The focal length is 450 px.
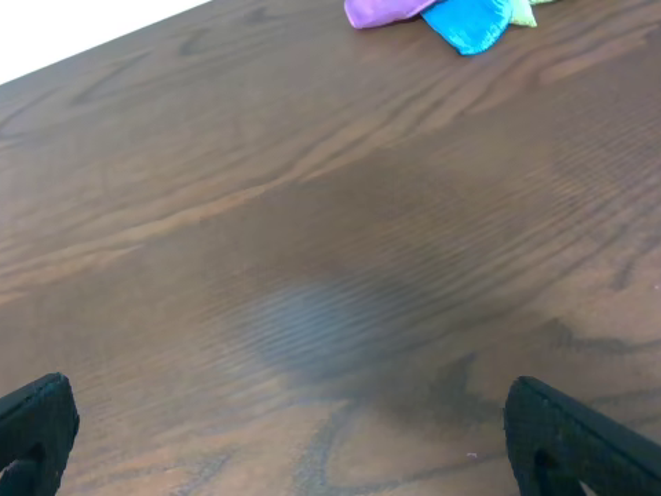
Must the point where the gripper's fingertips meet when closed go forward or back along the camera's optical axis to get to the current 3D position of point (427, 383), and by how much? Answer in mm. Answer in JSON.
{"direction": "forward", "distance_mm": 182}

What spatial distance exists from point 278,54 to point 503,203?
0.956 ft

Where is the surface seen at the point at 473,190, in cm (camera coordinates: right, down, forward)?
(10.7, -4.3, 35.2)

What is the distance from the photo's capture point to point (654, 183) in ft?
1.106

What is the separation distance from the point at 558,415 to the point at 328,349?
220mm

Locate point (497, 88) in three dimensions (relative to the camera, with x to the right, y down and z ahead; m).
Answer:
(0.146, -0.140, 0.409)

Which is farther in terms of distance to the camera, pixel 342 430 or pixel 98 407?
pixel 98 407

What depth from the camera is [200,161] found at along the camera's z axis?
406 millimetres

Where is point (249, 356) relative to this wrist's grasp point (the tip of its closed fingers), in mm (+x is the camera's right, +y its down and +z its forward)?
(-44, 39, 203)

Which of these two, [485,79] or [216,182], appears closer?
[216,182]

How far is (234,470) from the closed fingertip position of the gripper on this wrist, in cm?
19.7

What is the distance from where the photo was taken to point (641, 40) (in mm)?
420

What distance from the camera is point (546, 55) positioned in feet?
1.396

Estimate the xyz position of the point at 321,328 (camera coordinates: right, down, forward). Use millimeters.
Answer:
(-7, 54, 303)

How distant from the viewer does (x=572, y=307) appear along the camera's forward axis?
0.294 m

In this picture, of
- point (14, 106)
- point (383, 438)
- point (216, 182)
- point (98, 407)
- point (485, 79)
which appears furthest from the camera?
point (14, 106)

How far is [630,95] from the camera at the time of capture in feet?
1.264

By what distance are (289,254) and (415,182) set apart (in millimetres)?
115

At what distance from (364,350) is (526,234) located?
141mm

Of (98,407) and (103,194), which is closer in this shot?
(98,407)

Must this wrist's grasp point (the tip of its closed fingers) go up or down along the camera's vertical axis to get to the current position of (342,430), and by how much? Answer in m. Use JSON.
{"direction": "down", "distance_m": 0.074}

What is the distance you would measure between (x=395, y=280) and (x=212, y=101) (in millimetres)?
277

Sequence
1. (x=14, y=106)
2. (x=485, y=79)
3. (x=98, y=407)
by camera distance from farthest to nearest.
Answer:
1. (x=14, y=106)
2. (x=485, y=79)
3. (x=98, y=407)

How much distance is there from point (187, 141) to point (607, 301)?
0.363 m

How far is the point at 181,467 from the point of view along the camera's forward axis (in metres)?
0.263

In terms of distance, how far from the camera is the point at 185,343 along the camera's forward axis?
30.7cm

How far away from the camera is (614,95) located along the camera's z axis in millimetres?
387
